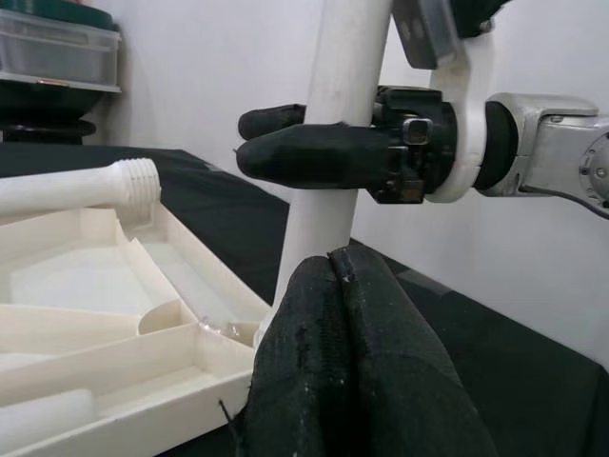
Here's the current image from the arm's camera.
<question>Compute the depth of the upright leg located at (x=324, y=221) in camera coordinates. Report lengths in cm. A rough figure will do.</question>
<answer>20 cm from the camera.</answer>
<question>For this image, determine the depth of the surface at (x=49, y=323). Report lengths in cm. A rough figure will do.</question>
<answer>The depth is 24 cm.</answer>
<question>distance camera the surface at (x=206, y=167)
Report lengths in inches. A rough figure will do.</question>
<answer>31 in, roughly.</answer>
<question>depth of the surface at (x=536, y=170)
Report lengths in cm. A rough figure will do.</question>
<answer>Estimated at 21 cm.</answer>
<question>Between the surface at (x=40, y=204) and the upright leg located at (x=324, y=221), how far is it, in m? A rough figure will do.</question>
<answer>Close to 0.30 m.</answer>
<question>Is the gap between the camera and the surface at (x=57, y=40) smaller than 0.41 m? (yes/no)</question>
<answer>no</answer>
